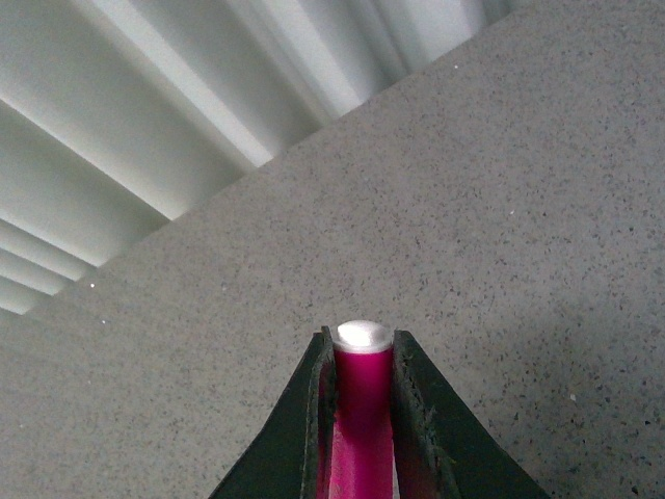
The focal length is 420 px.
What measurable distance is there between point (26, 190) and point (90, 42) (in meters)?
0.187

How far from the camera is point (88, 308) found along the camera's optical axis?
0.498 meters

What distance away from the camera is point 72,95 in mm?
374

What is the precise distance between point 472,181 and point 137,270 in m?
0.385

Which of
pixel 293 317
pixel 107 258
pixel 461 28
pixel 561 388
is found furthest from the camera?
pixel 107 258

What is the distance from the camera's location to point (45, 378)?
469mm

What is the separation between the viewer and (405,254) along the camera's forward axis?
0.299 m

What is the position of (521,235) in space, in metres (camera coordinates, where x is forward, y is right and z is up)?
(0.260, 0.119, 0.012)

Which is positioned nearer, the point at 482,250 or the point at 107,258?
the point at 482,250

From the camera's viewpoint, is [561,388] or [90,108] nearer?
[561,388]

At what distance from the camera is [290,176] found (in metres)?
0.424

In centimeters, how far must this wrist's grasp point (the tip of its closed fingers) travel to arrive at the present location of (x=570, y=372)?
16.1

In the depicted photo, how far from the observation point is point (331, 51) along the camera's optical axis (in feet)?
1.246

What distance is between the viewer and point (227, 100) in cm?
40.3

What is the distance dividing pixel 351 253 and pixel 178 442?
20.0 centimetres

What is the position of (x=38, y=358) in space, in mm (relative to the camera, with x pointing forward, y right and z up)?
(501, -359, -127)

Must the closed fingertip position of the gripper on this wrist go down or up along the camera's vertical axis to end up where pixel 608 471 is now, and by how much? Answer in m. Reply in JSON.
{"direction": "down", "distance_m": 0.074}

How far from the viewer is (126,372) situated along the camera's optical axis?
39.9 cm

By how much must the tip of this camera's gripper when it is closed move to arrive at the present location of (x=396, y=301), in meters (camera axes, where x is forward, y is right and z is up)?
(0.182, 0.036, -0.010)

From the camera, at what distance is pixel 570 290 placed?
0.749ft

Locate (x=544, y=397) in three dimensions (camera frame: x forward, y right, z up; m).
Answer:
(0.209, 0.108, -0.073)

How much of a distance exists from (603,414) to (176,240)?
1.396ft

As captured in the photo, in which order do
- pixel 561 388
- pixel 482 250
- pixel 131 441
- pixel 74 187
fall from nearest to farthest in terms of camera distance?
1. pixel 561 388
2. pixel 482 250
3. pixel 131 441
4. pixel 74 187

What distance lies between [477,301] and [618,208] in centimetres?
9.6

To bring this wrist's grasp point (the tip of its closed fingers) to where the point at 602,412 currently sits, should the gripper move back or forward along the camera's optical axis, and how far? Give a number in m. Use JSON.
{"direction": "forward", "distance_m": 0.093}

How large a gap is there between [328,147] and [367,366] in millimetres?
350
